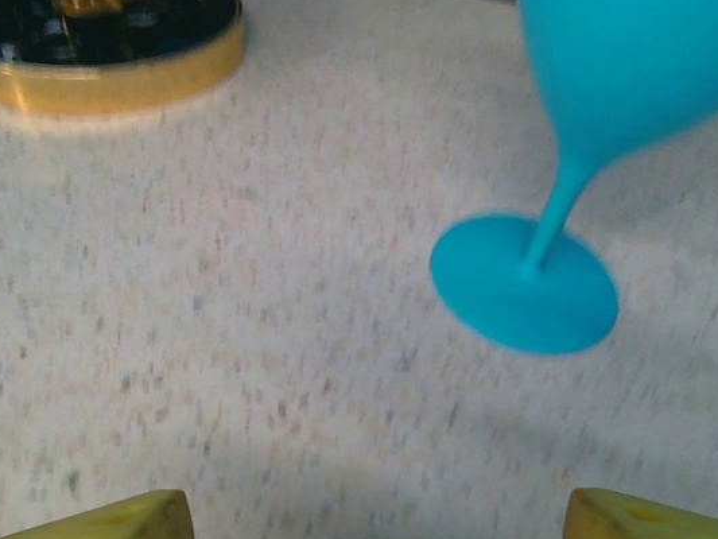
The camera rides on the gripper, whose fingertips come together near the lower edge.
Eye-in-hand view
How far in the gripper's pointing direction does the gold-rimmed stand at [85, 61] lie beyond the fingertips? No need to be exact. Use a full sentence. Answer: Along where the gripper points, the separation between its tips and the gold-rimmed stand at [85, 61] is 19 centimetres.
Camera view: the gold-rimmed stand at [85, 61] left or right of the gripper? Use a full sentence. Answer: To bring the tool in line with the gold-rimmed stand at [85, 61], nudge it left.
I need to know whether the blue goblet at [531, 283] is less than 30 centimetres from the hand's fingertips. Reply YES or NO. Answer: YES.
